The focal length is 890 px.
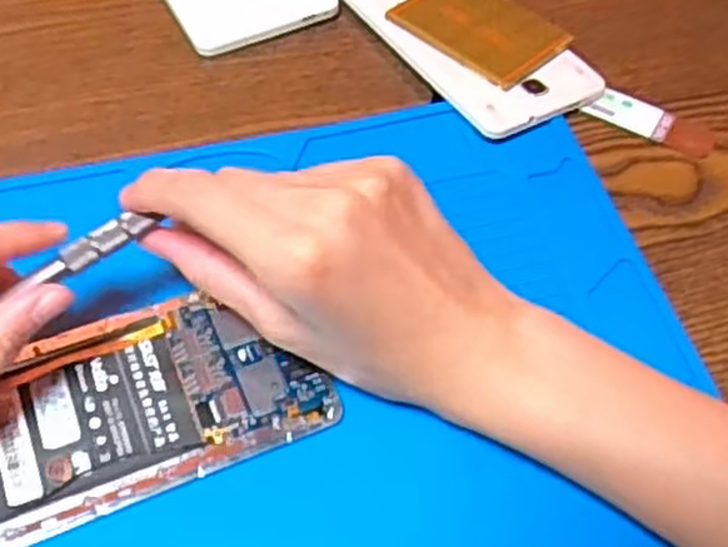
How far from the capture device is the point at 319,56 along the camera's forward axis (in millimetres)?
426

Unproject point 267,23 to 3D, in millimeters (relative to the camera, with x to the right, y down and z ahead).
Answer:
(-47, -122, 432)

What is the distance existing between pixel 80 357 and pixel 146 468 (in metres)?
0.05

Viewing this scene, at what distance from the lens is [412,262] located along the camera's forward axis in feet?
0.91

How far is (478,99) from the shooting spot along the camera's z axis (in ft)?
1.29

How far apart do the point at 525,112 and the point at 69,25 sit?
224mm

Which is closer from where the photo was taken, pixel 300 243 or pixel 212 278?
pixel 300 243

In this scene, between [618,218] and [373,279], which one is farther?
[618,218]

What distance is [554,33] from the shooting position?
16.73 inches

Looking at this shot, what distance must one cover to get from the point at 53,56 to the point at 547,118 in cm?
23.2

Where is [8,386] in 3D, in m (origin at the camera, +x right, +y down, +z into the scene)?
(-0.124, 0.039, 0.309)

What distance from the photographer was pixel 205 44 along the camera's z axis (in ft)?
1.39

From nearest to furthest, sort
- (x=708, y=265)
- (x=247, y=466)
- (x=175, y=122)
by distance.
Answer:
(x=247, y=466), (x=708, y=265), (x=175, y=122)

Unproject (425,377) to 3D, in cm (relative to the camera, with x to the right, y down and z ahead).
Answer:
(2.0, 3.3, 28.7)

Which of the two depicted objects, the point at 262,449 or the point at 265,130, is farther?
the point at 265,130

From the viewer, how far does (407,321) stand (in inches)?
10.95

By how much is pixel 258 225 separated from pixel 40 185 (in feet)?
0.51

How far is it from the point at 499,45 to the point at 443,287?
174mm

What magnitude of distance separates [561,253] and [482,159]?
0.06m

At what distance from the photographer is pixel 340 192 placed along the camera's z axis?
26.4 centimetres

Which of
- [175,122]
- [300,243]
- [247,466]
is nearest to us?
[300,243]

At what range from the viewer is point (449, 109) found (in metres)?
0.40

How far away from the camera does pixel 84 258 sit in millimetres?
293
